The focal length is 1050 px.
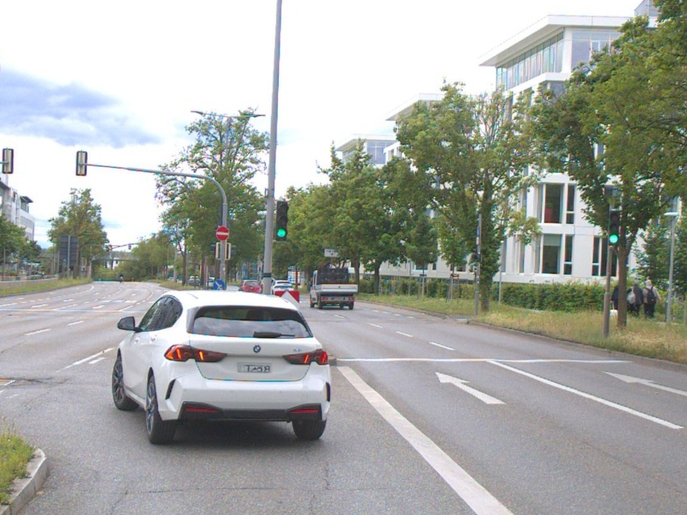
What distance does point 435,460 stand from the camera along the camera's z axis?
9.62 meters

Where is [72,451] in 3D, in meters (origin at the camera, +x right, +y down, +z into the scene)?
(-2.60, 1.77, 9.93)

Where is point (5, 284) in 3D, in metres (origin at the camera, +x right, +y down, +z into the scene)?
(-24.75, 1.84, 75.90)

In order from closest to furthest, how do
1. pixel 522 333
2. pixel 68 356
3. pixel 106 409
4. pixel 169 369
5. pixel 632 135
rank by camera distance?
pixel 169 369 < pixel 106 409 < pixel 68 356 < pixel 632 135 < pixel 522 333

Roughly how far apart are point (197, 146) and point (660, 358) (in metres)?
46.0

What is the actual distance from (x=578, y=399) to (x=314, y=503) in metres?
7.99

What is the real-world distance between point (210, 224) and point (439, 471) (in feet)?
135

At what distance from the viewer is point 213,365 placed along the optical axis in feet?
31.3

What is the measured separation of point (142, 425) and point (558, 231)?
220 ft

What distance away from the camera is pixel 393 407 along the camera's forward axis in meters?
13.8

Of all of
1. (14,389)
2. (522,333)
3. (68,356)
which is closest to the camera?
(14,389)

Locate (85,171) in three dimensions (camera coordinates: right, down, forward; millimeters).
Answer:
(-10654, -3353, 42886)

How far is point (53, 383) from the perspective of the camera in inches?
638

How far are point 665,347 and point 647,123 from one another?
16.6 feet

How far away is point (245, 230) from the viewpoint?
50212 mm

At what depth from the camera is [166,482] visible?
8765mm

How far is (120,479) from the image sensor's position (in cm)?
878

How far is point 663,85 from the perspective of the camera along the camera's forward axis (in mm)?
23576

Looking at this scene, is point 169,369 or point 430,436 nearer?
point 169,369

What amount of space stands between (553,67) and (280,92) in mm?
58340

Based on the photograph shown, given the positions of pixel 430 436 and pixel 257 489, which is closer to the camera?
pixel 257 489

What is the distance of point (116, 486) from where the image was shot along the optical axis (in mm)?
8425

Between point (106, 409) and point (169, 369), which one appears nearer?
point (169, 369)
